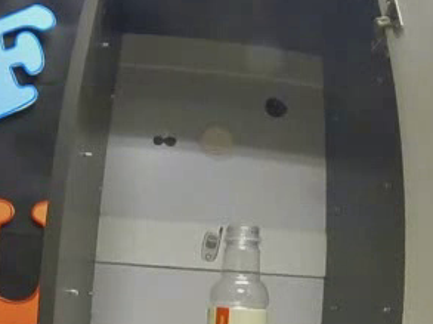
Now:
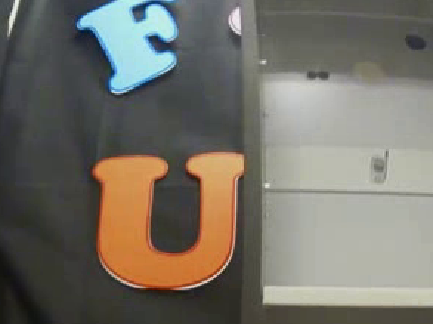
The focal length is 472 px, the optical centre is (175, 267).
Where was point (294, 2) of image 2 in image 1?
[159, 54]
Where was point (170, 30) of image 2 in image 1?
[37, 61]
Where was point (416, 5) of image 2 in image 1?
[287, 65]
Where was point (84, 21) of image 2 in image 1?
out of view
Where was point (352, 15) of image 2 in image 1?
[214, 74]
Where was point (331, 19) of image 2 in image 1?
[191, 78]
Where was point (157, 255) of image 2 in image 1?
out of view
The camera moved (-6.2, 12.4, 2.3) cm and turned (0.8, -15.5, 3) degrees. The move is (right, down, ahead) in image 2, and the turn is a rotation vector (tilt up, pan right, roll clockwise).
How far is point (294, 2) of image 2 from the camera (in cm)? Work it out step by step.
In image 1: (159, 54)
Lens distortion: too large to triangulate
Depth ≈ 66.0 cm
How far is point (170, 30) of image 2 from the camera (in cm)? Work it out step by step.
In image 1: (37, 61)
Lens distortion: too large to triangulate
Depth ≈ 96.5 cm
